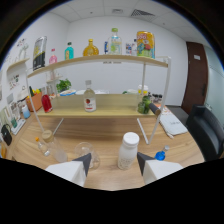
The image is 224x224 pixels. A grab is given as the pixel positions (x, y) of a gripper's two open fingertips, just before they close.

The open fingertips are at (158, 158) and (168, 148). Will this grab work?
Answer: Yes

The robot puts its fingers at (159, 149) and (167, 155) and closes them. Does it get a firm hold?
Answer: Yes

